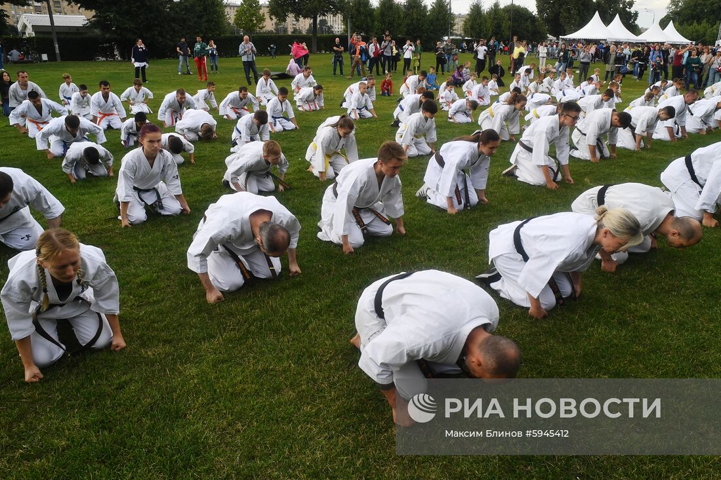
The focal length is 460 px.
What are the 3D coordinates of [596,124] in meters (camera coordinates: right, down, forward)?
(4.78, -2.35, 8.81)

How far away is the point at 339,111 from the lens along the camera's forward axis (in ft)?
49.2

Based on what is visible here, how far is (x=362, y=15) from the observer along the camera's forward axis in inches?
1902

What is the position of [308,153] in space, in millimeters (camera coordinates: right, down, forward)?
(-986, -1682, 8807)

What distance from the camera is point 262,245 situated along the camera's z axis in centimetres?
414

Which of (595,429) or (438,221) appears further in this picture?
(438,221)

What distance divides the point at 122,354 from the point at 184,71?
86.4ft

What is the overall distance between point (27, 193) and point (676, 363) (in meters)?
6.62

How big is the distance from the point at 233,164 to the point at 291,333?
161 inches

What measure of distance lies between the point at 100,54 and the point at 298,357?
136 feet

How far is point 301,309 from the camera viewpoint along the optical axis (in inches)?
180

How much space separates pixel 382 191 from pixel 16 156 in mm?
8628

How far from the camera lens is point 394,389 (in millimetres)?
3089

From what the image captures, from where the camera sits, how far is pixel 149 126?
6.39 metres

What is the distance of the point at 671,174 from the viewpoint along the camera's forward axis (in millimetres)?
6160

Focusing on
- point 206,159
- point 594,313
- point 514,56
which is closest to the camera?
point 594,313

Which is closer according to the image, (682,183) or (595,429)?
(595,429)

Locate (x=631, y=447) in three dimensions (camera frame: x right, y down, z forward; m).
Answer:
(1.81, 1.38, 2.98)

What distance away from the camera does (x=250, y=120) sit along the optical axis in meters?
9.64

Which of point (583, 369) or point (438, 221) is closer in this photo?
point (583, 369)

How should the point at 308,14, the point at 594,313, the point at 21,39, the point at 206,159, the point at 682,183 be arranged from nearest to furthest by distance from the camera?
1. the point at 594,313
2. the point at 682,183
3. the point at 206,159
4. the point at 21,39
5. the point at 308,14

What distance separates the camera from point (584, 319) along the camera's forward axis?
165 inches

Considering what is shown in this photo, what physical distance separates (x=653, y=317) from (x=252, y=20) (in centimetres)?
5783
